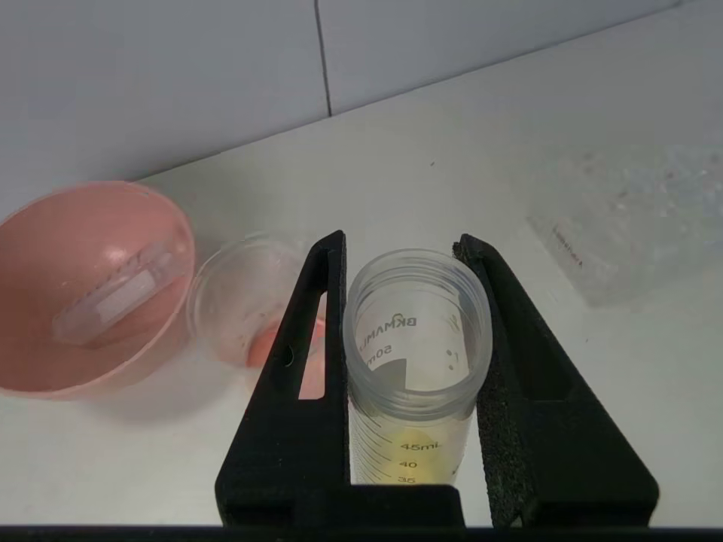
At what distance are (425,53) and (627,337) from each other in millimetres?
297

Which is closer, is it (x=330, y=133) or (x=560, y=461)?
(x=560, y=461)

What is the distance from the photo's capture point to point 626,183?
0.406m

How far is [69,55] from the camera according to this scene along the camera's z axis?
1.063ft

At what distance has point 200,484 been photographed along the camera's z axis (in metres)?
0.311

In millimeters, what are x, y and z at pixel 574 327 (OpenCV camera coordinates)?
(153, 40, 348)

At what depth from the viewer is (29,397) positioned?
26.1 cm

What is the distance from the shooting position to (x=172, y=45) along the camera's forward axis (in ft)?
1.139

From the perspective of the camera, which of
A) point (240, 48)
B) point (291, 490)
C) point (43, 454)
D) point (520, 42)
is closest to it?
point (291, 490)

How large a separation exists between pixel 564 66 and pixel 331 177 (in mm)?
263

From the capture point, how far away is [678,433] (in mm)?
309

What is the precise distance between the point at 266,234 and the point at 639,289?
291 mm

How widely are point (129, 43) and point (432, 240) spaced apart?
26.2 centimetres

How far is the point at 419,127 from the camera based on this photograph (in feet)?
1.469

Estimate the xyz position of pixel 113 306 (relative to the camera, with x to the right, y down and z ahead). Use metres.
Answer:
(-0.177, 0.025, 0.345)

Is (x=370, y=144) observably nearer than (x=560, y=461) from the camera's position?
No

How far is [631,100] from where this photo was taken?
17.79 inches
